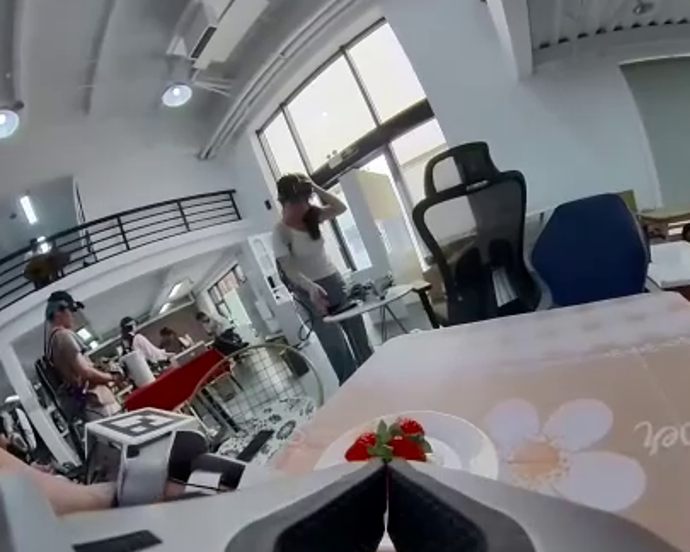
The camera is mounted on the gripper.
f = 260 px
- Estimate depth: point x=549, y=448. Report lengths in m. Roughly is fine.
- 0.15 meters
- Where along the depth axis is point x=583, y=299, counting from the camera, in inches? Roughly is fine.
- 28 inches
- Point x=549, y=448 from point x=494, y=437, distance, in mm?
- 58 millimeters
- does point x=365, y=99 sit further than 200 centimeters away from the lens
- Yep
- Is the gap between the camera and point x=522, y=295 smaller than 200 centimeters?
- Yep
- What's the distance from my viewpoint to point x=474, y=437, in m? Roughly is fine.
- 0.16 meters
